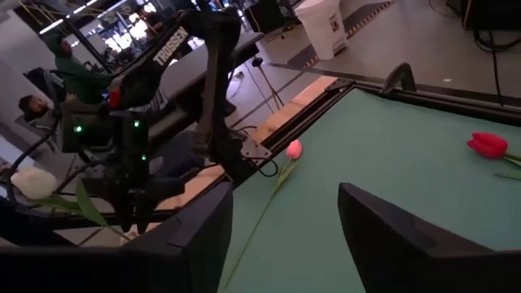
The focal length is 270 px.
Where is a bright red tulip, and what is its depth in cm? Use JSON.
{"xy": [487, 143], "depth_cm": 38.6}
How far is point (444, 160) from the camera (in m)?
0.427
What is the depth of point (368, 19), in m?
3.252
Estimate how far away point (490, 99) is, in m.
1.530
